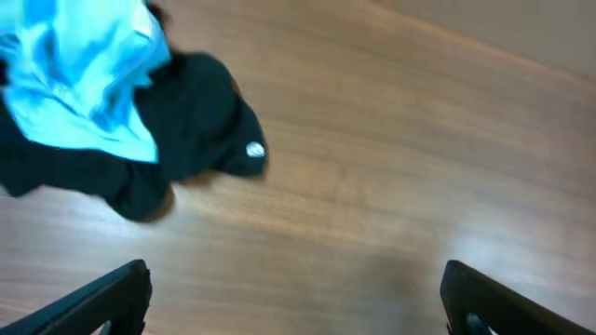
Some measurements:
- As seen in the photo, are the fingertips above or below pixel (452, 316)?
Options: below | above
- above
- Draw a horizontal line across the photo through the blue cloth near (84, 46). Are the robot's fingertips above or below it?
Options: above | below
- below
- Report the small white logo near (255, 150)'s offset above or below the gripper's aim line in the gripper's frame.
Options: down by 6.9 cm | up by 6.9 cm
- down by 6.9 cm
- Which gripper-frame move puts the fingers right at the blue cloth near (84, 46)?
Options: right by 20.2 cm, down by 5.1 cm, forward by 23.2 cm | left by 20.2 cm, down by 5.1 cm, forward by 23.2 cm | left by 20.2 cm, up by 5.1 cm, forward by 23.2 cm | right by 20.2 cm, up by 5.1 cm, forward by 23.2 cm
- left by 20.2 cm, up by 5.1 cm, forward by 23.2 cm
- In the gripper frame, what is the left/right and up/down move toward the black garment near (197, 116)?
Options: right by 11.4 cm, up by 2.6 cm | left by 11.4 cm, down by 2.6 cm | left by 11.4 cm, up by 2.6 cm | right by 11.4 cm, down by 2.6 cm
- left by 11.4 cm, down by 2.6 cm
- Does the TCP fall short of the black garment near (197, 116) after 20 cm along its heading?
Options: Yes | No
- Yes
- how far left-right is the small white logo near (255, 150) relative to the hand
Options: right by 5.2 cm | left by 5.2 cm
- left by 5.2 cm
